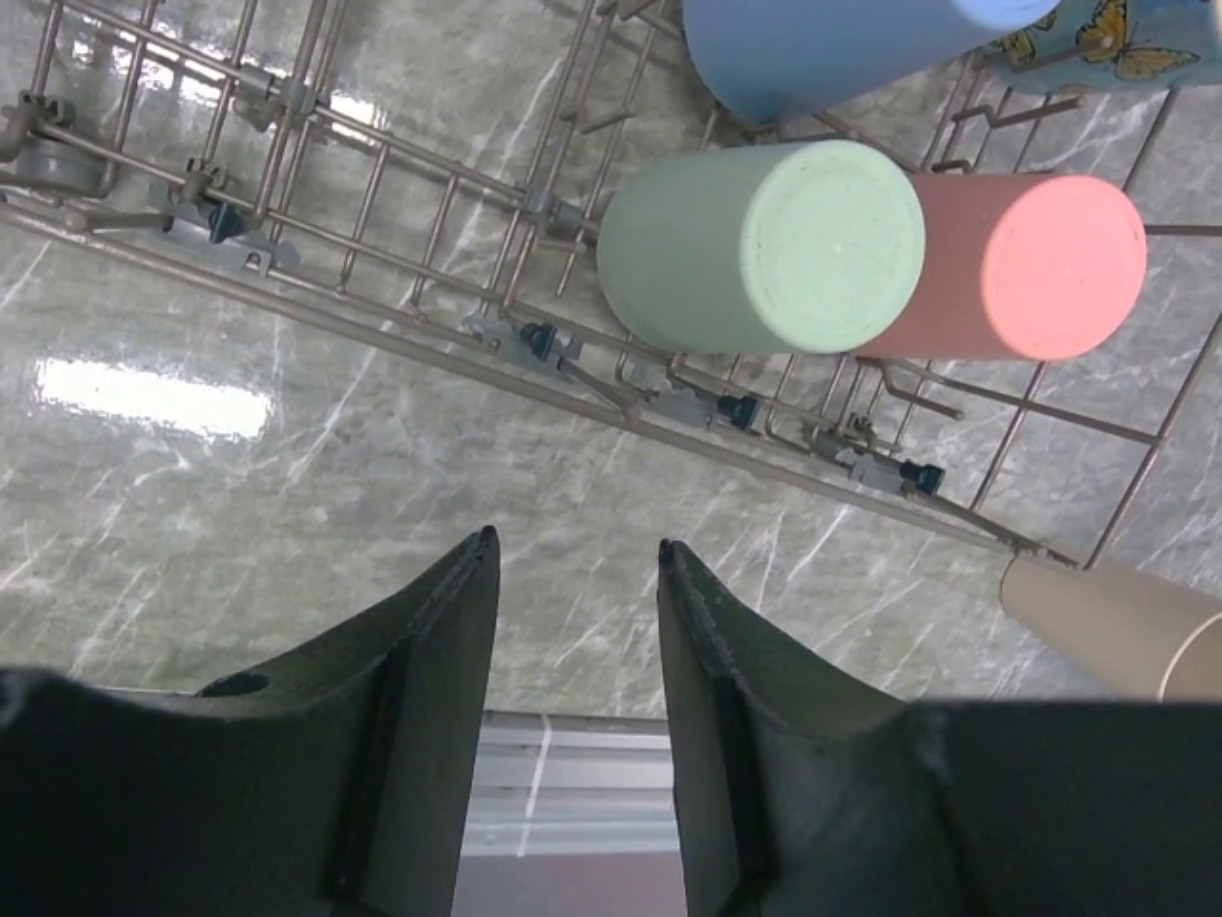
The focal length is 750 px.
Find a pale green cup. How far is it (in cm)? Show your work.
Pixel: (749, 249)
Opposite edges: (760, 148), (760, 352)
Apparent span = 352 - 148 = 204 px
Real span ~ 6.1 cm
Depth = focal length * real span / apparent span = 750 * 6.1 / 204 = 22.4 cm
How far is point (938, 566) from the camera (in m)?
0.509
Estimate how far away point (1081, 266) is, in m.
0.246
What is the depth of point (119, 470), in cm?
33.0
